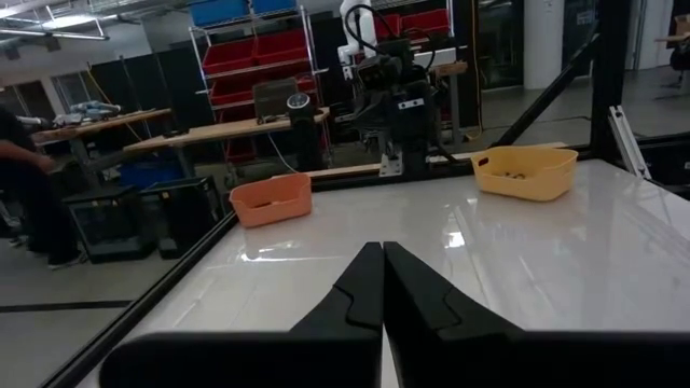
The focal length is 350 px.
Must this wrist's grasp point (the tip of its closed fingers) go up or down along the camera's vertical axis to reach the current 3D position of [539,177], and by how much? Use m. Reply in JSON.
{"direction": "up", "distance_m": 0.050}

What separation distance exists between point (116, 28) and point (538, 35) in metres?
5.067

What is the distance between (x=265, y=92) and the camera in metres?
3.399

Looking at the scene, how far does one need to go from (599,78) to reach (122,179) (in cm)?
365.6

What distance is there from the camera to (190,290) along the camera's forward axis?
0.485m

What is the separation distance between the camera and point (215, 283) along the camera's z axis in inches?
19.22

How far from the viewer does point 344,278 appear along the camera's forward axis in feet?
0.258

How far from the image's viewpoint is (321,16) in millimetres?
3547

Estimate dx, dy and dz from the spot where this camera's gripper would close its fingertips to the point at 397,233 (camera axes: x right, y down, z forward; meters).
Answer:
(0.067, 0.037, 0.431)

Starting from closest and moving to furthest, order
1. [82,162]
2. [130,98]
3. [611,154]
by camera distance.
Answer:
[611,154], [82,162], [130,98]

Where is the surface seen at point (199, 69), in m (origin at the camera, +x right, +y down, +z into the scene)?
(-1.612, -1.397, 3.795)

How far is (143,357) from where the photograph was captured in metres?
0.035

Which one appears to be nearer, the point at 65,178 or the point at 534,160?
the point at 534,160

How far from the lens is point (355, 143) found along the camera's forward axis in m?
3.863

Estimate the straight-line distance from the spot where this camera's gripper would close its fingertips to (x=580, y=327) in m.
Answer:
0.301

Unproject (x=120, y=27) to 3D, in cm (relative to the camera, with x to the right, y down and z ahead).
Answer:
(-269.8, -201.7, 410.1)

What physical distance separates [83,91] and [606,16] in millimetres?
5289

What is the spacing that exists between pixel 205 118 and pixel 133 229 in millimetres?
1747

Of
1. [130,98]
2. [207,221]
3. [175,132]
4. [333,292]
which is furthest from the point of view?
[130,98]

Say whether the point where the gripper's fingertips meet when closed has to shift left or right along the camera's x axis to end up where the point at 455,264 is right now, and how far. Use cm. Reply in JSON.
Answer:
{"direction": "right", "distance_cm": 12.5}

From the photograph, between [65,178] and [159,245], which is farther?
[65,178]

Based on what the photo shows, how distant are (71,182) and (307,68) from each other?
2.498 metres

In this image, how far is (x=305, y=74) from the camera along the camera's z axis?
363.0 cm

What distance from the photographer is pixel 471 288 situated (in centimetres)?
38.9

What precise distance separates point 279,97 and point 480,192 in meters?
3.038

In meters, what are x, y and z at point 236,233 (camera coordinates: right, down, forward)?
(-0.204, 0.067, 0.644)

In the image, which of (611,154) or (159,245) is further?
(159,245)
